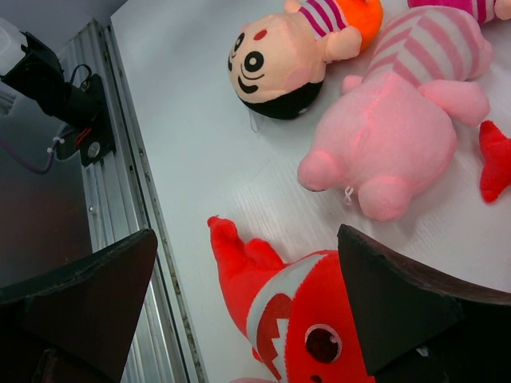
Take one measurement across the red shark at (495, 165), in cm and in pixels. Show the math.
Physical size ≈ 6.1 cm
Edge pixels: (495, 125), (495, 199)
Size in pixels = 199 - 125 = 74 px
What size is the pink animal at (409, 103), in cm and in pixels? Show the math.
Physical size ≈ 16.9 cm
Edge pixels: (346, 188), (474, 19)
Size in pixels = sqrt((474 - 346)^2 + (188 - 19)^2) = 212 px
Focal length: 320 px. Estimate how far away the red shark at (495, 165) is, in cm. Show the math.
Distance = focal length * physical size / size in pixels = 320 * 6.1 / 74 = 26.4 cm
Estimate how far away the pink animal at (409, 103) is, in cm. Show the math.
Distance = focal length * physical size / size in pixels = 320 * 16.9 / 212 = 25.5 cm
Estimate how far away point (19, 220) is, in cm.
57.5
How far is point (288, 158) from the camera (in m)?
0.360
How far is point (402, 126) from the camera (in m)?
0.239
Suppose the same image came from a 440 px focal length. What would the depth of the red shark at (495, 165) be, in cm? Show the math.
Distance = focal length * physical size / size in pixels = 440 * 6.1 / 74 = 36.3 cm
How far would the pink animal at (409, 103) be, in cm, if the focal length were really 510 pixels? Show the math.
Distance = focal length * physical size / size in pixels = 510 * 16.9 / 212 = 40.7 cm
